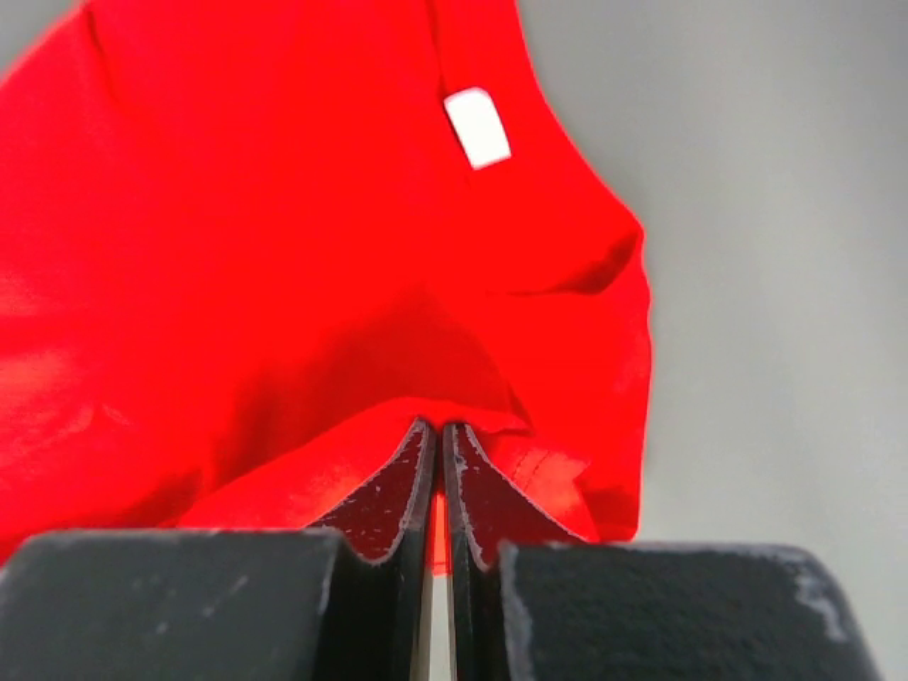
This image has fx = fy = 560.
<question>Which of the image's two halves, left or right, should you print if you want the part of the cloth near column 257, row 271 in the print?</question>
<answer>left</answer>
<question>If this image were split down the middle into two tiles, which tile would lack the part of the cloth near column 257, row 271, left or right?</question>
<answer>right</answer>
